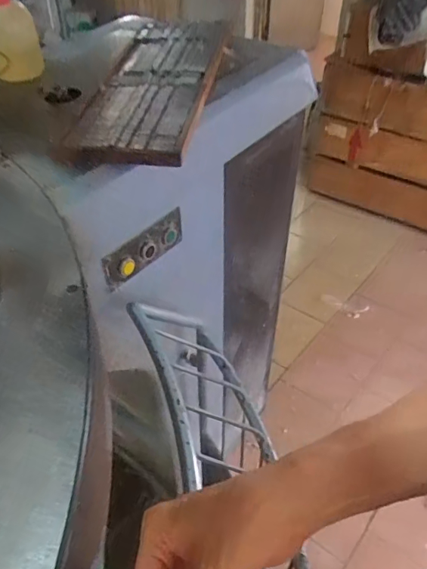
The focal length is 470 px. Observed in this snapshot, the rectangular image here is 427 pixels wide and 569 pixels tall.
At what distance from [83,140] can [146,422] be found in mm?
779

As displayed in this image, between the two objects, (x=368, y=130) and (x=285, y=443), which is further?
(x=368, y=130)

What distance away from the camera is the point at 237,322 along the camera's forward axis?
3.873ft

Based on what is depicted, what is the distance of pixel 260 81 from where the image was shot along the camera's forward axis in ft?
2.687

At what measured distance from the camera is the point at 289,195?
1042 mm

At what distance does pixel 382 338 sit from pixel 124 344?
57.64 inches

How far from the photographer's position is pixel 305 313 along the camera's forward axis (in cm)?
209.4

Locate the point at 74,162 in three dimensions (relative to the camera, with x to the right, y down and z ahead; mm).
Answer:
(-174, -152, 595)

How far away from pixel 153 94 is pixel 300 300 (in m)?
1.552

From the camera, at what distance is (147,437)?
49.01 inches

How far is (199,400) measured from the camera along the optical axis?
3.393 ft

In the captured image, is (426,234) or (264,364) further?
(426,234)

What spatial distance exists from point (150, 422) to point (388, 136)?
1759 millimetres

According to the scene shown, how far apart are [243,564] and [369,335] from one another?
1854 mm

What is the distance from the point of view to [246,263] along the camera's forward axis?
1.096m

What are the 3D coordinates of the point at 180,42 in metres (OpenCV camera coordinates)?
(-0.060, -0.417, 0.858)

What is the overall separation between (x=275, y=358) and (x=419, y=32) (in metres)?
1.383

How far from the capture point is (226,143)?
869mm

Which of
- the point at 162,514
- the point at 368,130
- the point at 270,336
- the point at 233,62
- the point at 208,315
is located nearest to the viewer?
the point at 162,514

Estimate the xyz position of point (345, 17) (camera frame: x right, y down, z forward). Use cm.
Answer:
(52.8, -107.0, 205.9)

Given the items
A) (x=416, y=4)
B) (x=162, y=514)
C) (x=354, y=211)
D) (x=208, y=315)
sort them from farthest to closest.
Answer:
1. (x=354, y=211)
2. (x=416, y=4)
3. (x=208, y=315)
4. (x=162, y=514)

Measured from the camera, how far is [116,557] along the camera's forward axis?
113.8cm
